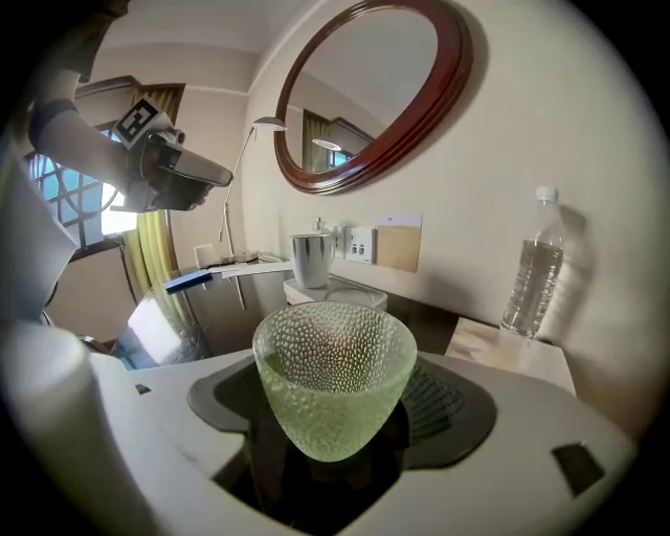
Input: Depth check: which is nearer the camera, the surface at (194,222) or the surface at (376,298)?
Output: Closer: the surface at (376,298)
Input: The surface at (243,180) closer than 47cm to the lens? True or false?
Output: false
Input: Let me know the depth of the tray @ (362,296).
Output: It's about 24.7cm away.
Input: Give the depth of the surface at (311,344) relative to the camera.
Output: I'd estimate 9.6cm.
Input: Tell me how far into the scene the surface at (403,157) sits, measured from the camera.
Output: Its depth is about 26.7cm.
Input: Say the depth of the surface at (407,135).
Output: 22.7cm, roughly.
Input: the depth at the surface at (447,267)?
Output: Approximately 25.7cm.
